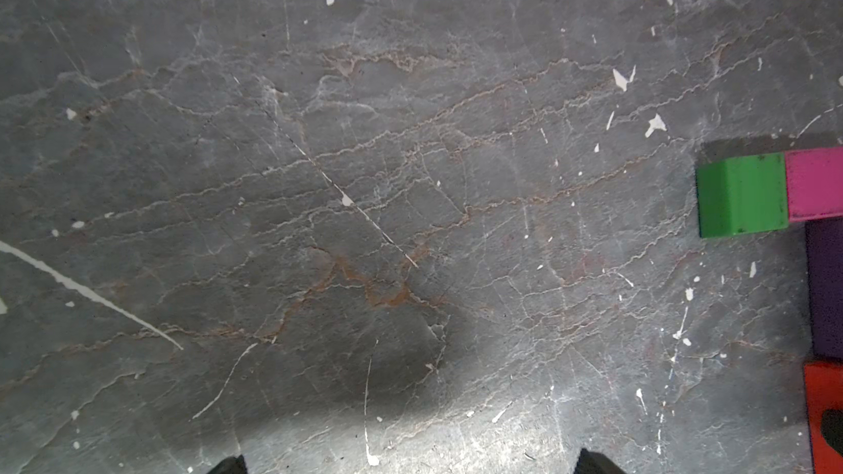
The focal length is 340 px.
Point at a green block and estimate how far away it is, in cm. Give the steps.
Pixel: (742, 191)
Edges: (738, 157), (745, 232)
Size in pixels = sqrt((745 - 738)^2 + (232 - 157)^2) = 75 px
Actual size: about 3.0 cm
Depth = focal length * actual size / size in pixels = 340 * 3.0 / 75 = 13.6 cm
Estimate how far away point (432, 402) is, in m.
0.137
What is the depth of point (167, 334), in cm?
12.1
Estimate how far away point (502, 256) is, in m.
0.141
